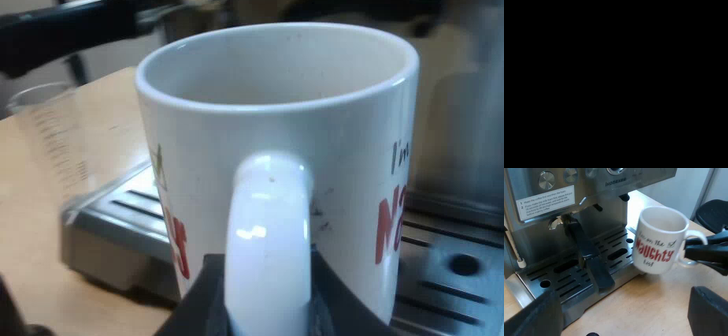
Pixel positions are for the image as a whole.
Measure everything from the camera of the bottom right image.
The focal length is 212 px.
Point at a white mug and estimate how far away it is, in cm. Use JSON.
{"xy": [658, 241], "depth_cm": 34.2}
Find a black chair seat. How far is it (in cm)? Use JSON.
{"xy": [710, 213], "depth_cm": 112.9}
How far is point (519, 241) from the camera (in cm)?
36.4
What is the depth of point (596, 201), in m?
0.29
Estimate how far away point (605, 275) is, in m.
0.24
